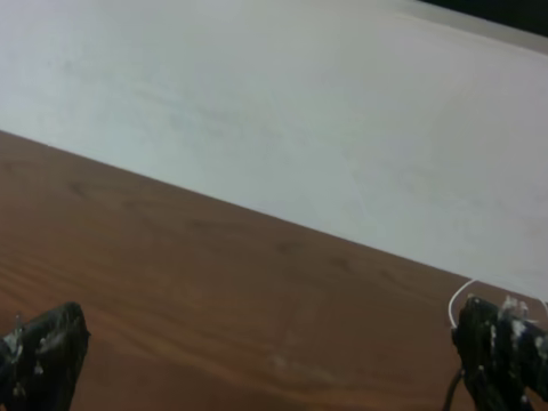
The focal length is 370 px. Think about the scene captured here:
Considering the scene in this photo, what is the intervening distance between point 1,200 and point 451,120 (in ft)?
2.099

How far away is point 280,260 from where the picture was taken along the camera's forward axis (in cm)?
53.5

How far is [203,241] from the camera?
52.6cm

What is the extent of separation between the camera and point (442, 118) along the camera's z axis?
0.555 m

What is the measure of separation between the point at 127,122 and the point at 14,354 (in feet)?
1.997

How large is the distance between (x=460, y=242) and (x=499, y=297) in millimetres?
109

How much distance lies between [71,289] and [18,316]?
54 mm

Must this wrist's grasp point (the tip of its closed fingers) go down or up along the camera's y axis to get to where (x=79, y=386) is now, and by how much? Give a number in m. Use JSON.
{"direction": "down", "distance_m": 0.111}

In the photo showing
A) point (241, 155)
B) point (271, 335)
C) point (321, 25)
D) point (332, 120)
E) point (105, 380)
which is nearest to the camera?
point (105, 380)

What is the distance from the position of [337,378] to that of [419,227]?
34.0 centimetres

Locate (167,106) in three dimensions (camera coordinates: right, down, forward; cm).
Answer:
(-17.5, -16.2, 59.9)

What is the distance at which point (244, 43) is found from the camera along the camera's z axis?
54.7 cm

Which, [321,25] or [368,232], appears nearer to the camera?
[321,25]

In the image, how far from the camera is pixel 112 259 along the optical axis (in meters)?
0.436

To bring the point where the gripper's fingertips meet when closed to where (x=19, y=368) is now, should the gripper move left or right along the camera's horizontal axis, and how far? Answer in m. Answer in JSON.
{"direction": "left", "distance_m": 0.046}

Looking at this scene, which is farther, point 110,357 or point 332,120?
point 332,120

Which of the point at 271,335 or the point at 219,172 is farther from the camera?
the point at 219,172

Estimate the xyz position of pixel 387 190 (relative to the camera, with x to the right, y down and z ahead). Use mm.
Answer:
(185, -25, 609)

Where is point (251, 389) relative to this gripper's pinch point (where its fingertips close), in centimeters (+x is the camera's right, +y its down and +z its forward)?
(-1.7, 13.3, 24.0)

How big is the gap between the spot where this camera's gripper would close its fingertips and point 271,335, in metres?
0.325

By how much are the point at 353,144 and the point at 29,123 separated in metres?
0.567

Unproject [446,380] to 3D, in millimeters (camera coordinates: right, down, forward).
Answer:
(192, 195, 416)

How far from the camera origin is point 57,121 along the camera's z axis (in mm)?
635

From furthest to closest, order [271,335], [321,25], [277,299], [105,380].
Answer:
[321,25]
[277,299]
[271,335]
[105,380]

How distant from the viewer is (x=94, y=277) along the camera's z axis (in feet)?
1.317

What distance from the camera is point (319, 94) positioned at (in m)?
0.563

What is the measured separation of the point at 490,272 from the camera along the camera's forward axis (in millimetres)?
644
